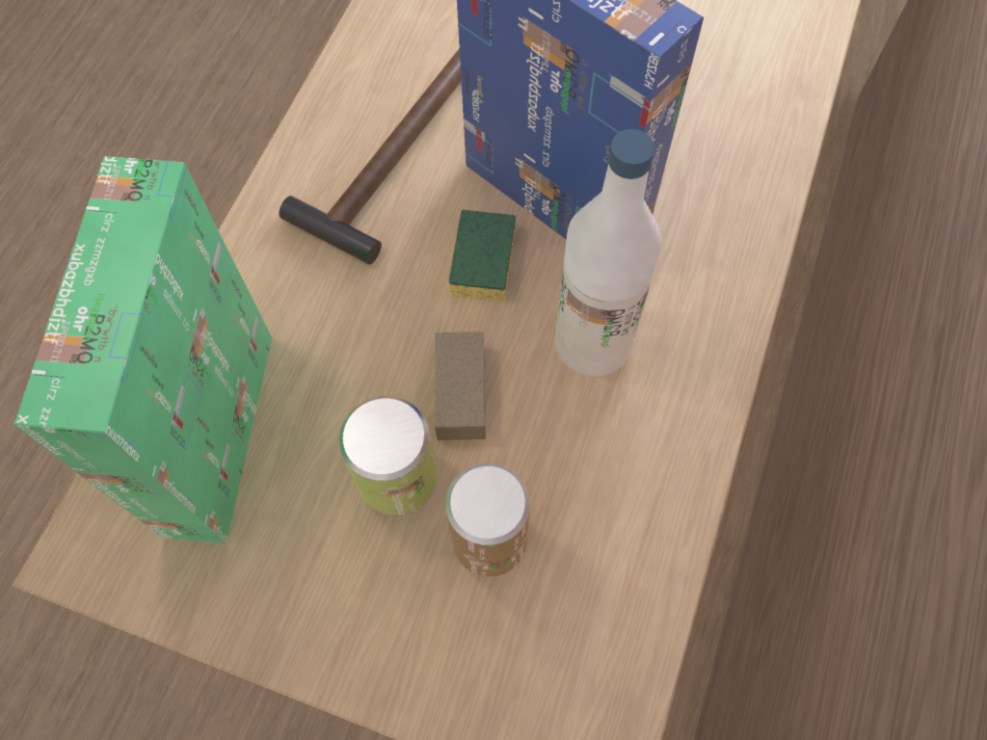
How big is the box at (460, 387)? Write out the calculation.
Real span: about 10.2 cm
Endpoints: (460, 332), (460, 439)
Span in the image = 439 - 332 = 107 px
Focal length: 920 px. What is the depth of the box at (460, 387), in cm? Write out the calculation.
Depth = focal length * real span / span in the image = 920 * 10.2 / 107 = 87.7 cm
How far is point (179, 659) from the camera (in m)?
1.602
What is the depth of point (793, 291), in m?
1.899
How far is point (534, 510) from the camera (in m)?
0.838
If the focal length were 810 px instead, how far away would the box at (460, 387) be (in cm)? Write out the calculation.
Depth = focal length * real span / span in the image = 810 * 10.2 / 107 = 77.2 cm
